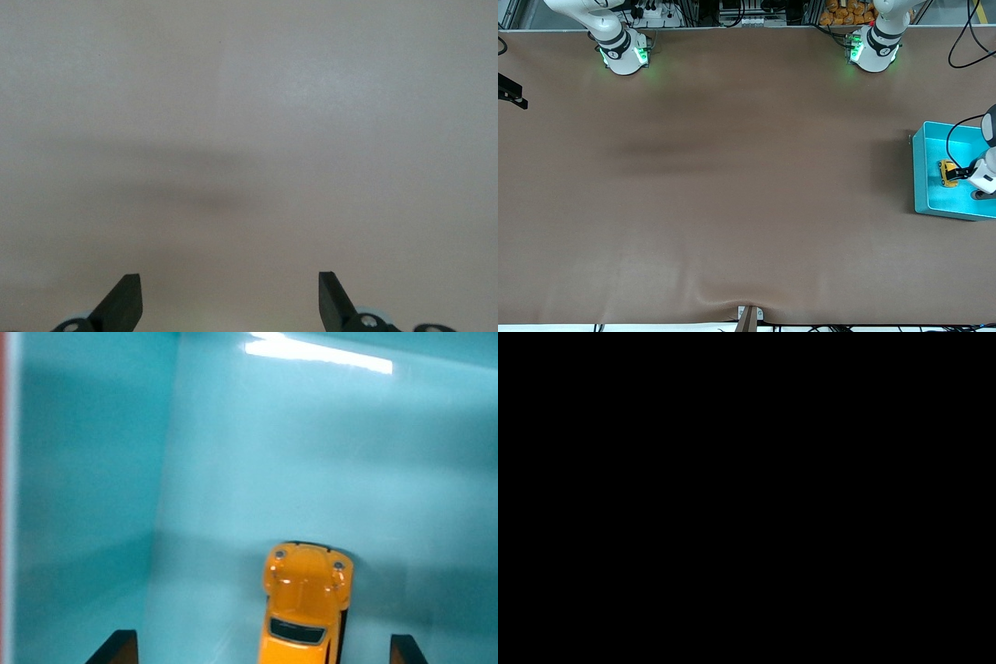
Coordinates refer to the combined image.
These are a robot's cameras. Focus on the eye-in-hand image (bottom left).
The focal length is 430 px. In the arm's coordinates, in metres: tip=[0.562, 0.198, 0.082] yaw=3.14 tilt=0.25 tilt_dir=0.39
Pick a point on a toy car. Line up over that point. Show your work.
Toy car: pixel (303, 644)
Going straight down, the gripper lands at: (297, 598)
Offset right in the image ≈ 0.004 m
Offset up in the image ≈ -0.021 m
Image right, in the arm's axes = (cos(yaw), sin(yaw)) = (cos(3.14), sin(3.14)) = (-1.000, 0.002)
Image up, in the arm's axes = (-sin(yaw), cos(yaw)) = (-0.002, -1.000)
Move = offset right · image right + offset up · image up = 0.004 · (-1.000, 0.002) + (-0.021) · (-0.002, -1.000) = (-0.004, 0.021) m
Goal = tip + move = (0.562, 0.198) + (-0.004, 0.021) = (0.558, 0.219) m
Distance to move = √((-0.004)² + 0.021²) = 0.021 m
Lined up before the move (within 0.02 m)? 0.021 ≥ 0.02, so no
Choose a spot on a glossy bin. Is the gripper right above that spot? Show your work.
Glossy bin: pixel (89, 447)
Going straight down, the gripper lands at: (297, 598)
Offset right in the image ≈ -0.086 m
Offset up in the image ≈ 0.080 m
Image right, in the arm's axes = (cos(yaw), sin(yaw)) = (cos(3.14), sin(3.14)) = (-1.000, 0.002)
Image up, in the arm's axes = (-sin(yaw), cos(yaw)) = (-0.002, -1.000)
Move = offset right · image right + offset up · image up = -0.086 · (-1.000, 0.002) + 0.080 · (-0.002, -1.000) = (0.086, -0.080) m
Goal = tip + move = (0.562, 0.198) + (0.086, -0.080) = (0.648, 0.118) m
Distance to move = √(0.086² + (-0.080)²) = 0.117 m
Lined up (within 0.02 m)? 0.117 ≥ 0.02, so no
